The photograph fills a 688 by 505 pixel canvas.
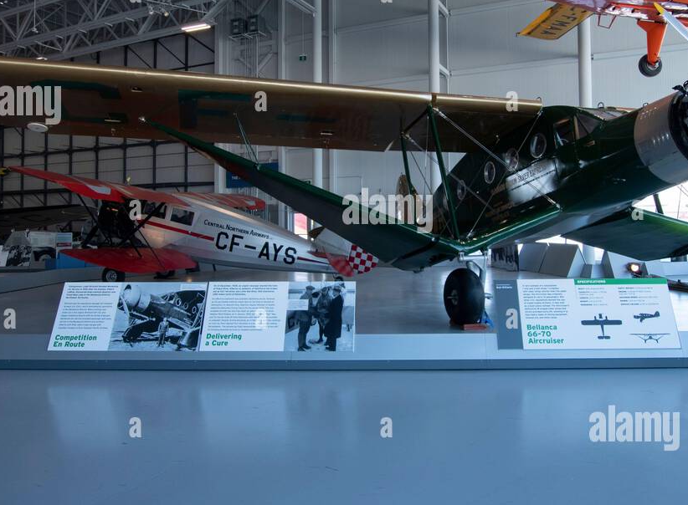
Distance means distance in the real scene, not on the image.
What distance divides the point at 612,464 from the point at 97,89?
5.67 metres

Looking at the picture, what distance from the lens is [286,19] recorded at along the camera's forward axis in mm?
22717

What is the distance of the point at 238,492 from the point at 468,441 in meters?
1.11

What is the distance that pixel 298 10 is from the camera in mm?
22704

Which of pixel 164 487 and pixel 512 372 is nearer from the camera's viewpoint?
pixel 164 487

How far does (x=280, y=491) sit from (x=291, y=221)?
21.5 meters

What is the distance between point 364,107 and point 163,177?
78.3ft

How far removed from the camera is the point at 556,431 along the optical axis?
8.57 ft

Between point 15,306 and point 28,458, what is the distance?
6.00 meters

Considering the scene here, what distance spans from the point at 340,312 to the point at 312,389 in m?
0.66

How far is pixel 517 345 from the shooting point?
378cm

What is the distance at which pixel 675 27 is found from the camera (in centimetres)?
670

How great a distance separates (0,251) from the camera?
13699 millimetres

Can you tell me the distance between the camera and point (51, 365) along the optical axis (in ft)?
14.1

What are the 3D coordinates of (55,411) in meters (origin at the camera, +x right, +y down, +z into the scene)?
(-1.70, 0.95, 3.28)

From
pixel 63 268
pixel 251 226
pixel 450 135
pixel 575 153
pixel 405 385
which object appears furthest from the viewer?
pixel 63 268

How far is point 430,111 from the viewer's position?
5.80 m

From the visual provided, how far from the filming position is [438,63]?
56.8 ft

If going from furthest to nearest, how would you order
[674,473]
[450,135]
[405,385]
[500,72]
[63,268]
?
1. [500,72]
2. [63,268]
3. [450,135]
4. [405,385]
5. [674,473]

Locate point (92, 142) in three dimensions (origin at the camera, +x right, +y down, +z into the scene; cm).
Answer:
(-1406, -623, 3090)

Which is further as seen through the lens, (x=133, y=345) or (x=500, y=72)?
(x=500, y=72)

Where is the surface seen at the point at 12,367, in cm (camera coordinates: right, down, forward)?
(-259, 91, 437)
